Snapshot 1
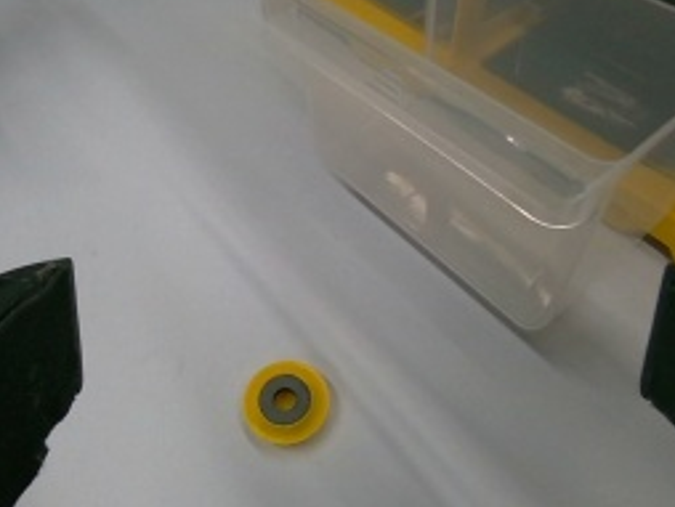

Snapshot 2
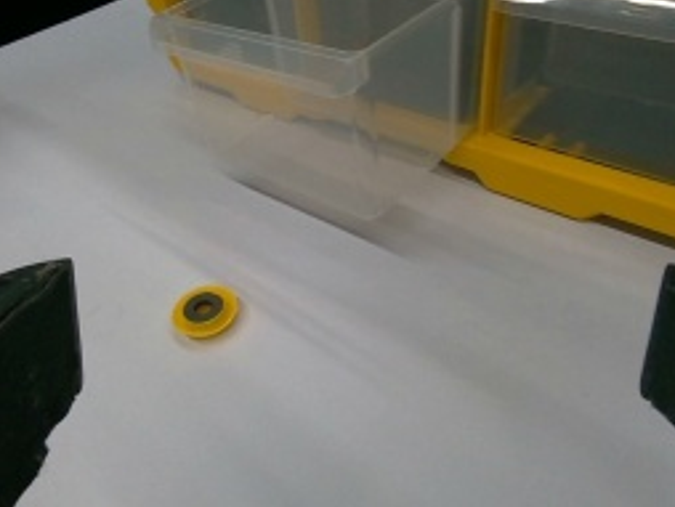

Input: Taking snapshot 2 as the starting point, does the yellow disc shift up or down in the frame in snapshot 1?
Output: Down
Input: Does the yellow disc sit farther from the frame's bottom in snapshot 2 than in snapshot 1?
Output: Yes
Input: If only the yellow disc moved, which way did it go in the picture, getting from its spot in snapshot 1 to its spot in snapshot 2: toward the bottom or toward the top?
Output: Toward the top
